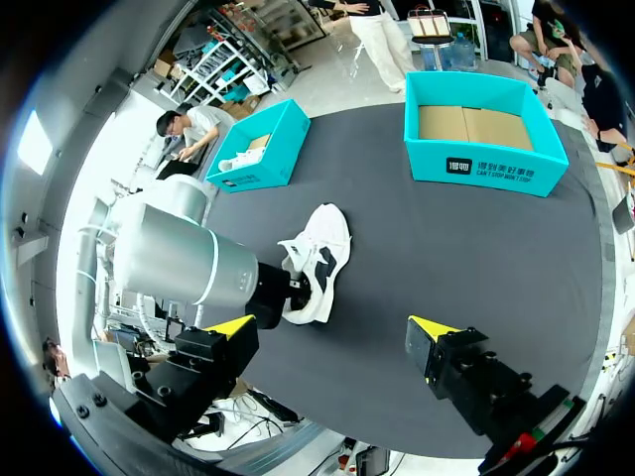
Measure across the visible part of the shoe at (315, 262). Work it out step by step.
Real span ≈ 26.0 cm
Opposite edges: (313, 212), (318, 321)
Span in pixels = sqrt((318 - 313)^2 + (321 - 212)^2) = 109 px
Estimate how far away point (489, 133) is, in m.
0.390
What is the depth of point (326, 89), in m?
2.112
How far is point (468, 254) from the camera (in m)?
0.367
